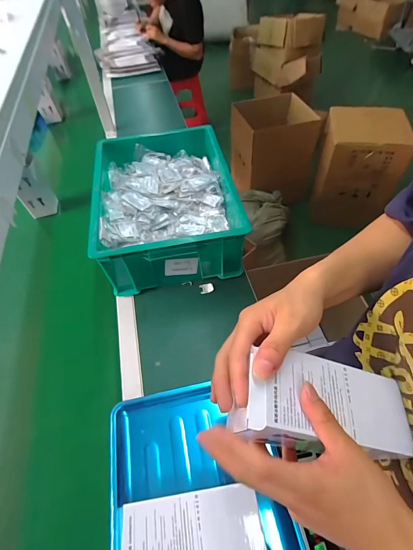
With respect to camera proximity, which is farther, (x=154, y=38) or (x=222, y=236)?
(x=154, y=38)

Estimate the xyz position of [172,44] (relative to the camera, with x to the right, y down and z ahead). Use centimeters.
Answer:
(-24.0, -165.6, 209.0)

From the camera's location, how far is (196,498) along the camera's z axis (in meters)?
0.35

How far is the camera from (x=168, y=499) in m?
0.35

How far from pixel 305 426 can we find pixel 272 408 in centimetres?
3.2

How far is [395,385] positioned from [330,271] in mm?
133

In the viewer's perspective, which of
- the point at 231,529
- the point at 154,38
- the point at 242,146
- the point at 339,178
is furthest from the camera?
the point at 154,38

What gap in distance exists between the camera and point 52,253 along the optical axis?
1.01 meters

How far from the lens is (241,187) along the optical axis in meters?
2.00

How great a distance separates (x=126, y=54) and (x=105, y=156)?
4.368ft

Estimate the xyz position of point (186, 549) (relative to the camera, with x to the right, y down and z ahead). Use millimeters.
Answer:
(-23, 309, 328)

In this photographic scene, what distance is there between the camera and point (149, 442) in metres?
0.45

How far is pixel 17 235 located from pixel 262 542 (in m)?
0.99

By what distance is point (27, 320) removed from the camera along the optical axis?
3.051 ft

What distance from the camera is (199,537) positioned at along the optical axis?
0.33m

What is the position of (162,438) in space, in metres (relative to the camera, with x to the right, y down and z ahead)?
(-0.069, 0.258, 0.458)

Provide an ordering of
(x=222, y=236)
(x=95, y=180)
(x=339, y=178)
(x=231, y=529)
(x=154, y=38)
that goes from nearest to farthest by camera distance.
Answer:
(x=231, y=529), (x=222, y=236), (x=95, y=180), (x=339, y=178), (x=154, y=38)

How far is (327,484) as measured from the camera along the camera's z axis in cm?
21.3

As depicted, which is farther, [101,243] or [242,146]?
[242,146]

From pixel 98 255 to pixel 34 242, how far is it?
1.650ft

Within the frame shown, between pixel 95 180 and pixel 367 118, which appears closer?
pixel 95 180

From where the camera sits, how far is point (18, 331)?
2.928 feet

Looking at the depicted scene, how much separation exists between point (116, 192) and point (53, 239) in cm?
37.1
